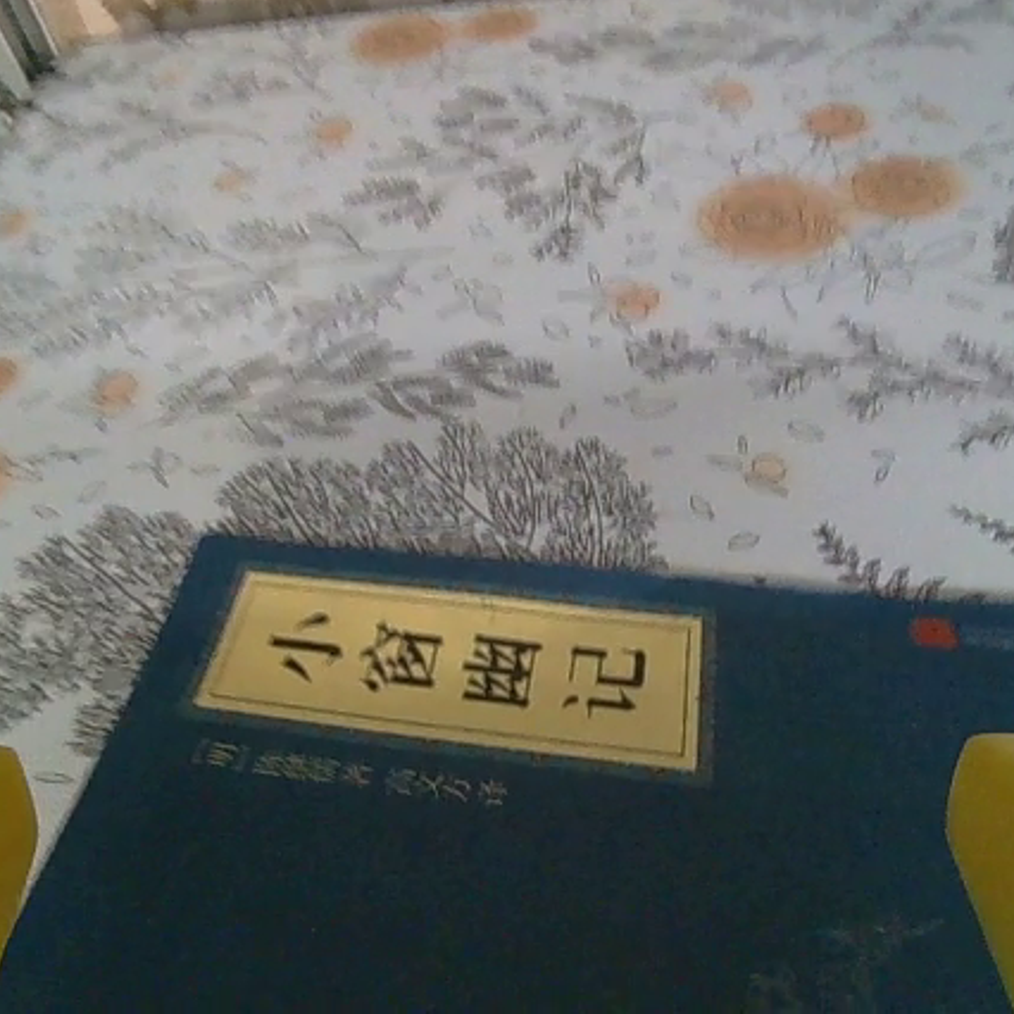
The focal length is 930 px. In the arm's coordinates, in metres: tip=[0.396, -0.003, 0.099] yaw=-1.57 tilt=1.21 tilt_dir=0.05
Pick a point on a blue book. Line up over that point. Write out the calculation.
Blue book: at (608, 824)
Where the gripper would land: (537, 946)
Error right in the picture ≈ 0.012 m
Error up in the picture ≈ 0.018 m
Picture right, in the arm's axes = (cos(yaw), sin(yaw)) = (cos(-1.57), sin(-1.57)) = (0.001, -1.000)
Picture up, in the arm's axes = (-sin(yaw), cos(yaw)) = (1.000, 0.001)
Move = error right * picture right + error up * picture up = 0.012 * (0.001, -1.000) + 0.018 * (1.000, 0.001) = (0.018, -0.012) m
Goal = tip + move = (0.396, -0.003) + (0.018, -0.012) = (0.414, -0.015) m
Length of the move = sqrt(0.018^2 + (-0.012)^2) = 0.022 m
Already lined up (within 0.02 m)? 0.022 >= 0.02, so no
